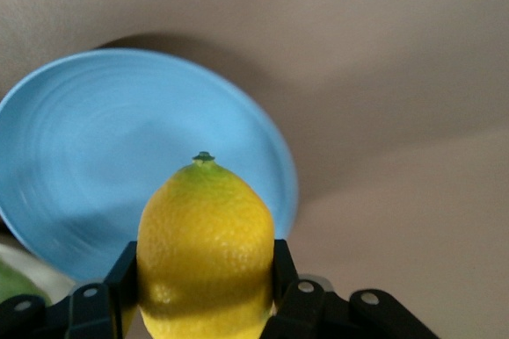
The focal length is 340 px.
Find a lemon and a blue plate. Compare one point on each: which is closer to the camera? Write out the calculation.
Lemon: at (205, 239), depth ≈ 13.1 cm
Blue plate: at (97, 154), depth ≈ 23.7 cm
Comparison: 13.1 < 23.7
Answer: lemon
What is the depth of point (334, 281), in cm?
30.1
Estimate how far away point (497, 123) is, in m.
0.223
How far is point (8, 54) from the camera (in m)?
0.215
